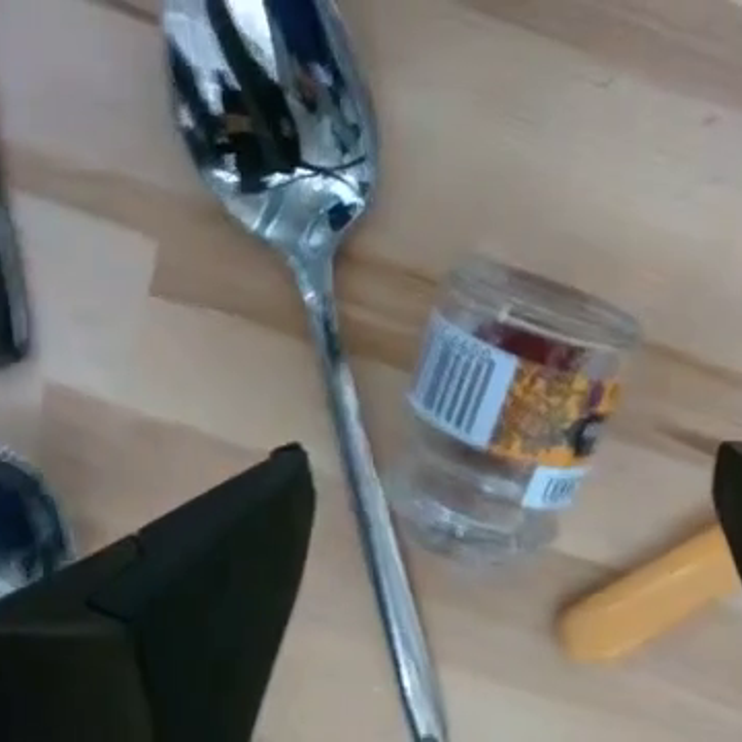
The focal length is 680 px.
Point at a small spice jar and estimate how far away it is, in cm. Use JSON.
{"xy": [503, 421], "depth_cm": 12.1}
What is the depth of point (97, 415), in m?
0.167
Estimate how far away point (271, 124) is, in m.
0.128
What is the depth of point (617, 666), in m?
0.183
